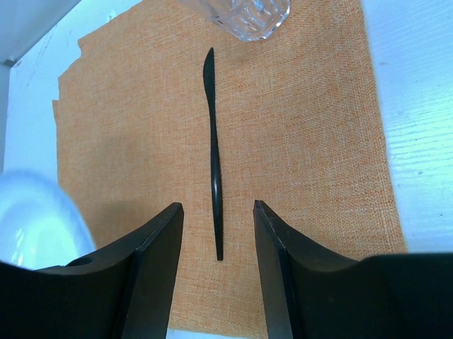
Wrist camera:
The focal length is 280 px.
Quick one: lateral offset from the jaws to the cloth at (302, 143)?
right: 6.4 cm
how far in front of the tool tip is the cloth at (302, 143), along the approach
7.7 cm
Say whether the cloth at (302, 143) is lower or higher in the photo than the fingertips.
higher
